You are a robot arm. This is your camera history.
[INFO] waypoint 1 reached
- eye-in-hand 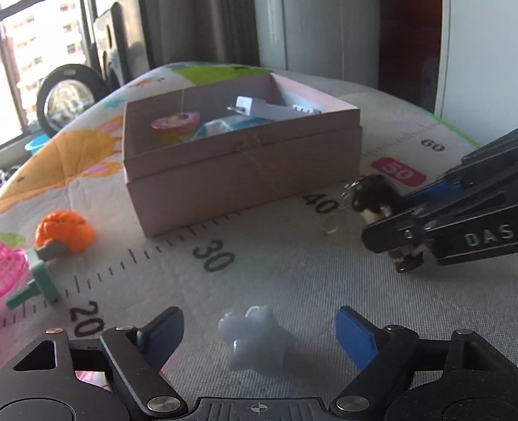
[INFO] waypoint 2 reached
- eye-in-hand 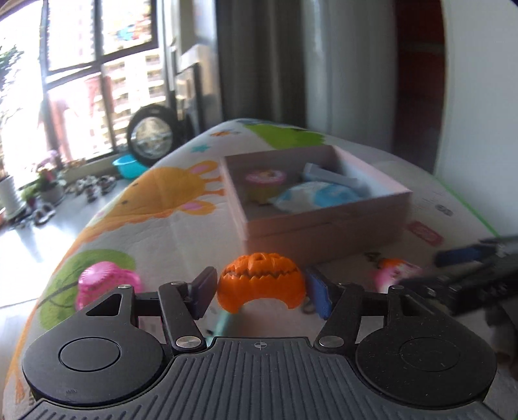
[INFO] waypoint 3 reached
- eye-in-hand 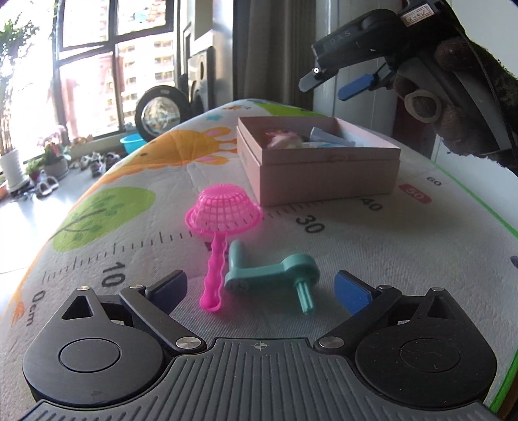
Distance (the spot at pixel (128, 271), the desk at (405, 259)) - 25.5 centimeters
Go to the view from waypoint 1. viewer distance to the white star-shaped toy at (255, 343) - 13.6 centimeters
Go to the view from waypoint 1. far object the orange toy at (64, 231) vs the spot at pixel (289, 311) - The orange toy at (64, 231)
